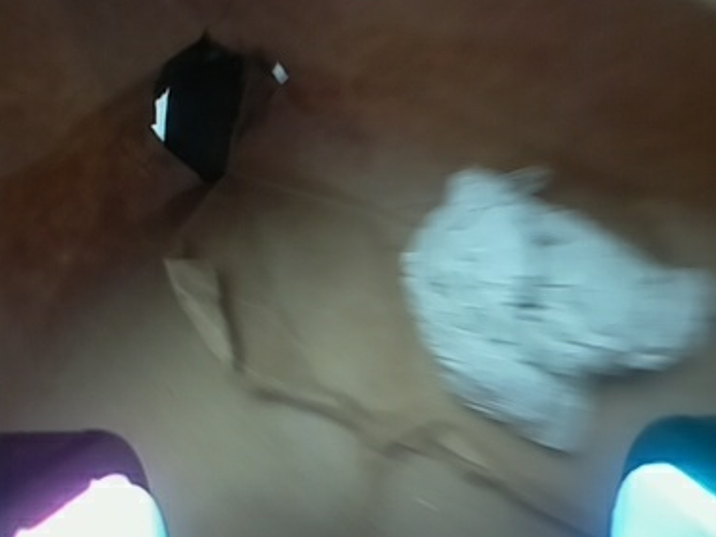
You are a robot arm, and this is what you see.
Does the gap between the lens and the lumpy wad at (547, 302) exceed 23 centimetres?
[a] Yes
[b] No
[b]
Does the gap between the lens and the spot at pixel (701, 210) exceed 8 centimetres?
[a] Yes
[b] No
[a]
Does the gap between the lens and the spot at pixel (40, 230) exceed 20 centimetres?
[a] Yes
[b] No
[b]
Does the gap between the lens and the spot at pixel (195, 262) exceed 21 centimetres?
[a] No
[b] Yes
[a]
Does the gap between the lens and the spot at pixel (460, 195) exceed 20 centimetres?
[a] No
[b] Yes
[a]
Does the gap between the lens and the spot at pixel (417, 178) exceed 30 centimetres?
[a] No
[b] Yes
[a]
